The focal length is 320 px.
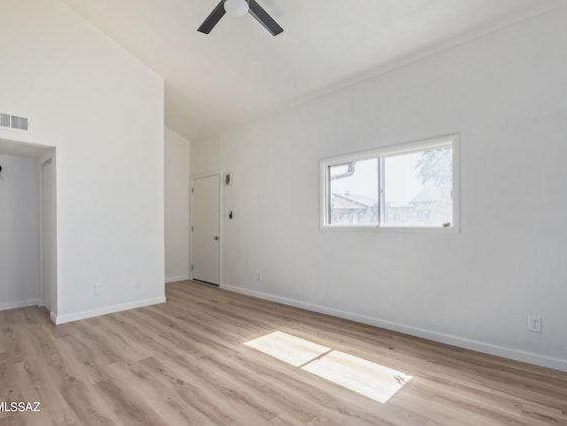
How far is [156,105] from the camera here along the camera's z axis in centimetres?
458

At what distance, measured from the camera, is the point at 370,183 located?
12.5 ft

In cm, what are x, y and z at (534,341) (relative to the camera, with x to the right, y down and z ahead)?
(209, 107, 270)

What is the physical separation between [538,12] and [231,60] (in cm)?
304

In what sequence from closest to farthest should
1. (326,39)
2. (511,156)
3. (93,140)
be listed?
(511,156)
(326,39)
(93,140)

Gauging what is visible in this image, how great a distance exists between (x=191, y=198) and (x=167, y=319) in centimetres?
305

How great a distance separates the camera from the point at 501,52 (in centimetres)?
286

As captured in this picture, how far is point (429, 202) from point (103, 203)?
12.9ft

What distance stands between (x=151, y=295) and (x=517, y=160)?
460cm

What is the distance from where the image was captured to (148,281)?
4.50 metres

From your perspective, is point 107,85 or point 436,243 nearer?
point 436,243

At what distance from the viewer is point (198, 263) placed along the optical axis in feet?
20.4

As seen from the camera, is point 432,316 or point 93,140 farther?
point 93,140

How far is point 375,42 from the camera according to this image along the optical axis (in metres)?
3.23

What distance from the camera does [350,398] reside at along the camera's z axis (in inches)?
85.8

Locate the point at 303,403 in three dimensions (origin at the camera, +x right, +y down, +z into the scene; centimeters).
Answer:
(13, 127, 211)

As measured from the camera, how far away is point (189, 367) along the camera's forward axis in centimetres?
260

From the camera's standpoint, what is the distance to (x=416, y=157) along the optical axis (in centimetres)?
343

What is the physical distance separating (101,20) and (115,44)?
1.15 feet

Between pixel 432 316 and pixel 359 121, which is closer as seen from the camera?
pixel 432 316

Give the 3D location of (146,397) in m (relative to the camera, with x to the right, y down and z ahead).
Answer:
(-0.94, 1.27, 2.15)

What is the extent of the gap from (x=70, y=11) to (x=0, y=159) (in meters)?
2.14

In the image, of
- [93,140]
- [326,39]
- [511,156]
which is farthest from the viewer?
[93,140]
